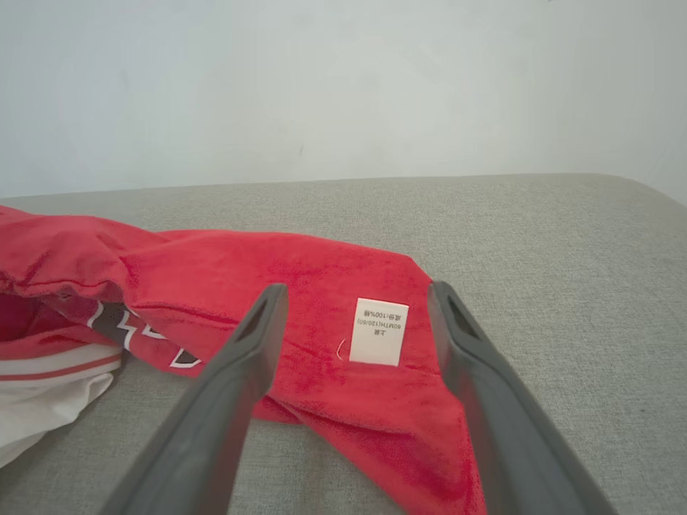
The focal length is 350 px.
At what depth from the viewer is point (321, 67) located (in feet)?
1.87

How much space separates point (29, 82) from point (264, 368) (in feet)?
2.67

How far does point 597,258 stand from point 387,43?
1.469 ft

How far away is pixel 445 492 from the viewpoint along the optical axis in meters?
0.14

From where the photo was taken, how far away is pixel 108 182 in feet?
2.31

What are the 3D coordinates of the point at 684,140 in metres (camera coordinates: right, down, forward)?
(0.578, -0.201, 0.544)

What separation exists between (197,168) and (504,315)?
2.028ft

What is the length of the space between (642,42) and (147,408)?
752 millimetres

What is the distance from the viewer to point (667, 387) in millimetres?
171

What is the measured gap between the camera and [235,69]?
58.6 cm

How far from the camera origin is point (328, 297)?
7.99 inches

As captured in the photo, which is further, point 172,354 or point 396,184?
point 396,184

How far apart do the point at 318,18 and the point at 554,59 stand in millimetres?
362

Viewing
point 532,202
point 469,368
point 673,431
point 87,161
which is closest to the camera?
point 469,368

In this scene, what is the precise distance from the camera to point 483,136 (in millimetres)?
587

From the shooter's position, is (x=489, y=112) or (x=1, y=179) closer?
(x=489, y=112)

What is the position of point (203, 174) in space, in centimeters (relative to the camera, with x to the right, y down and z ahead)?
(-25.6, -15.3, 67.7)

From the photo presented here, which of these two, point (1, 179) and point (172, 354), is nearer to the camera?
point (172, 354)

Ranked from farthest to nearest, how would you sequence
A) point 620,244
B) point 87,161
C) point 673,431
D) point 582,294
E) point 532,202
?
1. point 87,161
2. point 532,202
3. point 620,244
4. point 582,294
5. point 673,431

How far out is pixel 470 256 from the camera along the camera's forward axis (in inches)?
10.98

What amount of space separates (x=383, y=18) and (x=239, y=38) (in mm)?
221

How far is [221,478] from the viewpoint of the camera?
2.51 inches

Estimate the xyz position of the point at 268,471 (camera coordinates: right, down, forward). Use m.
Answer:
(-0.036, 0.104, 0.164)
